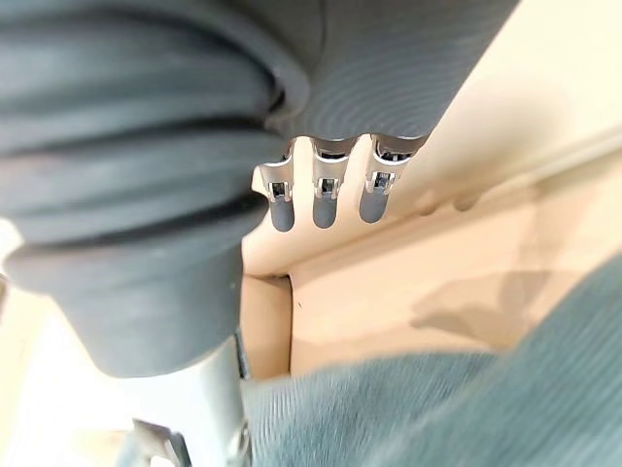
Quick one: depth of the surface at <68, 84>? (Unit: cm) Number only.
3.9
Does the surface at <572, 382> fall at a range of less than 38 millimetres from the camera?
No.
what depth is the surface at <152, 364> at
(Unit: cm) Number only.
6.6
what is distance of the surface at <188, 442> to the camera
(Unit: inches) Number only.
3.1
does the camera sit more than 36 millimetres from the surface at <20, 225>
Yes.
